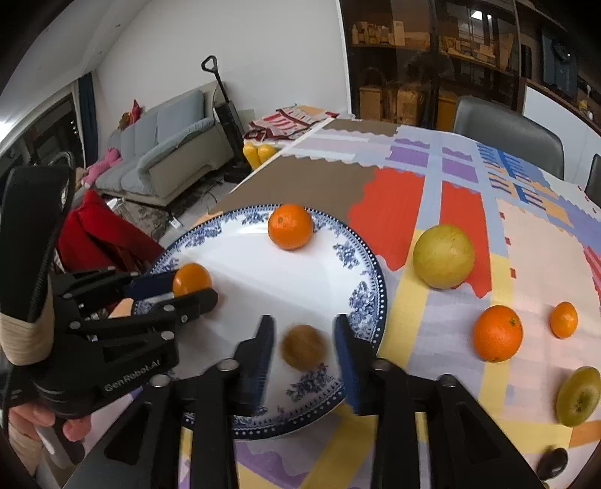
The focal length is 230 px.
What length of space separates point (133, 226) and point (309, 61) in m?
1.467

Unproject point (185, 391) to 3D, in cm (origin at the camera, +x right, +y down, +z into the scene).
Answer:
(-4.1, 4.5, 6.2)

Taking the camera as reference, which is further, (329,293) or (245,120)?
(245,120)

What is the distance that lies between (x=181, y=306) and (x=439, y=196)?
0.289m

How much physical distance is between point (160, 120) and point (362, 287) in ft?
8.573

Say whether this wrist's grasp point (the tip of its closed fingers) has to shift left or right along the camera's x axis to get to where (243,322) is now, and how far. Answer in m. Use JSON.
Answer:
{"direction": "left", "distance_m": 0.046}

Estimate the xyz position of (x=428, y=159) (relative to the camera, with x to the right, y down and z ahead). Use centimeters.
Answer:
(20.1, -16.1, 31.0)

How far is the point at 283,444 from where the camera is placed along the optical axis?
108 millimetres

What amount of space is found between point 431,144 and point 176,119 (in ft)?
7.226

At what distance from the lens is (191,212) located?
164.4cm

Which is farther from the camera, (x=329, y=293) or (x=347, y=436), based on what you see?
(x=329, y=293)

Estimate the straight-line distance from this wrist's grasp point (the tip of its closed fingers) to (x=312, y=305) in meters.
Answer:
0.039

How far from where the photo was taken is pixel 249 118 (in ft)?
5.331

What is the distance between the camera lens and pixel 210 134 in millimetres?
1571

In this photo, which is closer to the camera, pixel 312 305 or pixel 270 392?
pixel 270 392

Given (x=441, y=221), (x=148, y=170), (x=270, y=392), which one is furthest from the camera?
(x=148, y=170)

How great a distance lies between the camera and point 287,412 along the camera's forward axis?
0.111 meters

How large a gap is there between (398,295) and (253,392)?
13.6cm

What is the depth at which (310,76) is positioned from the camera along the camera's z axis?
1.175 metres

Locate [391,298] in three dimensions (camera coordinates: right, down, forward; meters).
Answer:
(0.066, 0.029, 0.166)

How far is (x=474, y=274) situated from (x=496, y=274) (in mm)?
28

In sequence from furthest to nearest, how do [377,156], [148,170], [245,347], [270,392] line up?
[148,170], [377,156], [270,392], [245,347]

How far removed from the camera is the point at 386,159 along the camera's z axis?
0.317m

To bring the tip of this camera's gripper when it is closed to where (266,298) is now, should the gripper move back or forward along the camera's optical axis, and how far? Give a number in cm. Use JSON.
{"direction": "forward", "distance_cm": 4.9}

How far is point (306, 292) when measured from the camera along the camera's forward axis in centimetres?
17.6

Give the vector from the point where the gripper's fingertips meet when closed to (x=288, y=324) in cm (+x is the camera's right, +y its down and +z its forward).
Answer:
(-1.2, 0.9, 3.2)

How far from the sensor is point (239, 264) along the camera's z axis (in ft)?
0.671
